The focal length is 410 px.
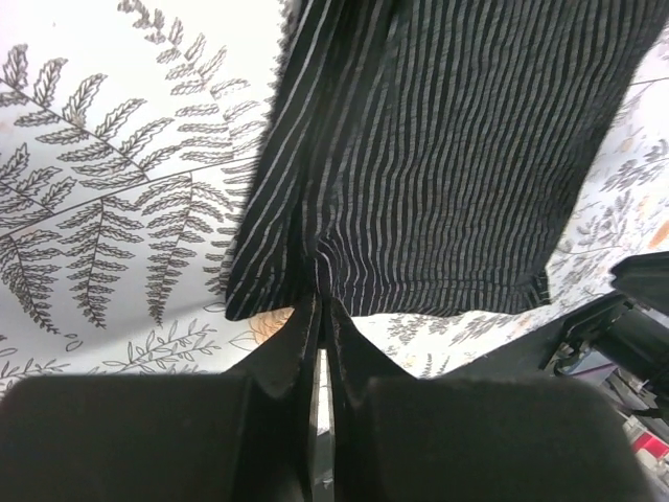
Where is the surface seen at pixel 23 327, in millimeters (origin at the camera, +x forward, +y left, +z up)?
(117, 87, -21)

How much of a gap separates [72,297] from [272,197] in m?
0.067

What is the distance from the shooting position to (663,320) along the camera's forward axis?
42.1cm

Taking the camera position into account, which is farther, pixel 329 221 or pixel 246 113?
pixel 329 221

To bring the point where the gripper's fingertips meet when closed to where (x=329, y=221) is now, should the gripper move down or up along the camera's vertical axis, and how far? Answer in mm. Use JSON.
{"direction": "up", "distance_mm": 30}

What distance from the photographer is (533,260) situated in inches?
8.90

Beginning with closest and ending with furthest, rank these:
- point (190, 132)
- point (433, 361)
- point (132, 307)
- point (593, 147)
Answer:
1. point (190, 132)
2. point (132, 307)
3. point (593, 147)
4. point (433, 361)

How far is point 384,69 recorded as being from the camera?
0.127m

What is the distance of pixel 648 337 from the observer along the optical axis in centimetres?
41.0

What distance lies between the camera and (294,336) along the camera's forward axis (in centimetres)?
10.2

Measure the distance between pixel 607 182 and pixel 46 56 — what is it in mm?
303

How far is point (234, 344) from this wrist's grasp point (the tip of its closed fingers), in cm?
4.4

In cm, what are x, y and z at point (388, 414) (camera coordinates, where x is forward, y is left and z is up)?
(3.2, -0.5, -1.3)

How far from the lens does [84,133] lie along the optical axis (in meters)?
0.098

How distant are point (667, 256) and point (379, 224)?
13.0 cm

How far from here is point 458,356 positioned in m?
0.296

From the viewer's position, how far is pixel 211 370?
16.8 cm

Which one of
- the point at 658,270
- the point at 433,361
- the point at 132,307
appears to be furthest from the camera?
the point at 433,361

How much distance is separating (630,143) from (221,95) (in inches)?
10.30

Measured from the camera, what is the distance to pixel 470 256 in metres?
0.205

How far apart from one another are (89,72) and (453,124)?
0.119 metres

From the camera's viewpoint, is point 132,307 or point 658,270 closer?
point 132,307

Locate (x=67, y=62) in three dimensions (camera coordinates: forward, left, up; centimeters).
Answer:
(8.9, 5.7, 4.2)

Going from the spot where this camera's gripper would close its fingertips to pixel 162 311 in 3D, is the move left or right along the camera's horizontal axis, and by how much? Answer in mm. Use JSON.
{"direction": "left", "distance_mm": 54}

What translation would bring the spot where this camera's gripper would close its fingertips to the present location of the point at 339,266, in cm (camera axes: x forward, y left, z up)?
(1.5, -0.7, 1.3)

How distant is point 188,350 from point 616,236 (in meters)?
0.342

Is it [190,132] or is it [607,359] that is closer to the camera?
[190,132]
